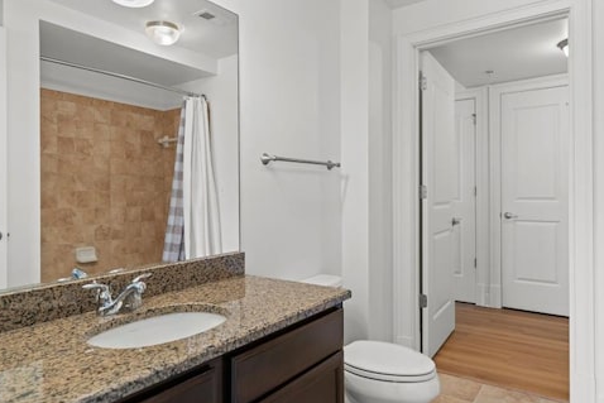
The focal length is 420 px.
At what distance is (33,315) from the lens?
108 centimetres

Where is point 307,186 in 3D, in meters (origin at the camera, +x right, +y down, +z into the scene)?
(0.03, -0.08, 2.20)

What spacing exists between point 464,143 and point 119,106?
3.57 meters

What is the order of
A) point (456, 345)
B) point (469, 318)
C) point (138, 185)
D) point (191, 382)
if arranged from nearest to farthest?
point (191, 382)
point (138, 185)
point (456, 345)
point (469, 318)

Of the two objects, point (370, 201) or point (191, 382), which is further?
point (370, 201)

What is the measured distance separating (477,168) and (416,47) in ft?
6.33

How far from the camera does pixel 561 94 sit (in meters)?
3.69

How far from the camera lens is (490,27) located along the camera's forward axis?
2317 mm

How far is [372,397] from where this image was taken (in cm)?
167

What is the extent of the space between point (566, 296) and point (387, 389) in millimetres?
2866

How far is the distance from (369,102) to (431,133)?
61 centimetres

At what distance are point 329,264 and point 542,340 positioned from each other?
194 centimetres

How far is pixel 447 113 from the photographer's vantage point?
10.2ft

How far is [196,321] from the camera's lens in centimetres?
123

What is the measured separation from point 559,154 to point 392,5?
220 centimetres

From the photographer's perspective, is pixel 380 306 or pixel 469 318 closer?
pixel 380 306

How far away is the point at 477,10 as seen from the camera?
2344 mm

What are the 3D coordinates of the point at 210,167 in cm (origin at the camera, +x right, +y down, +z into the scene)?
(-36, -14, 166)

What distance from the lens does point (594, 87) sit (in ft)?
6.58

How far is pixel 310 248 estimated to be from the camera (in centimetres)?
221

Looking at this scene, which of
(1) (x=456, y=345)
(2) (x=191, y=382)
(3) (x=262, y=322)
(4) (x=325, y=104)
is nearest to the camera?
(2) (x=191, y=382)

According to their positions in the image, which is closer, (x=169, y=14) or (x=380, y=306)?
(x=169, y=14)

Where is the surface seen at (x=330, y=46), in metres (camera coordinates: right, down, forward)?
(0.16, -0.88, 2.37)
